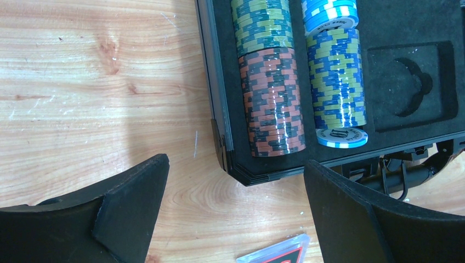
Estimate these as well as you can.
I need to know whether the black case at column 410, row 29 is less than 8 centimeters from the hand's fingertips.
no
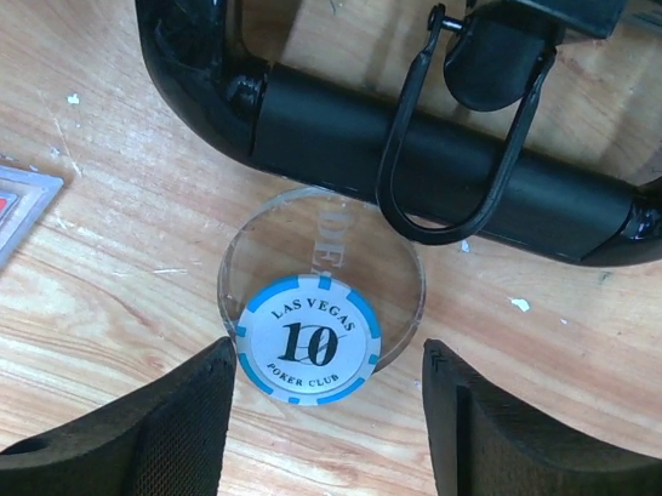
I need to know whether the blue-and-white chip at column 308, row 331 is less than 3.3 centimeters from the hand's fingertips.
yes
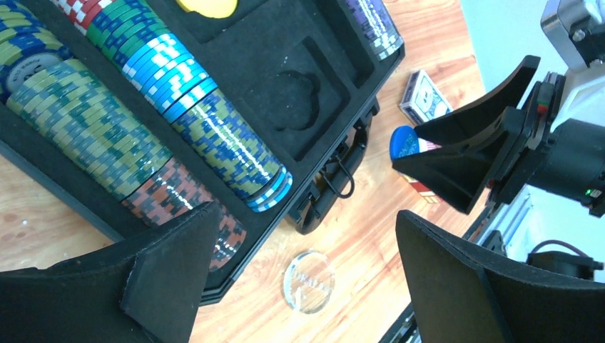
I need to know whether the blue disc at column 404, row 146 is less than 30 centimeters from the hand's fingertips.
yes
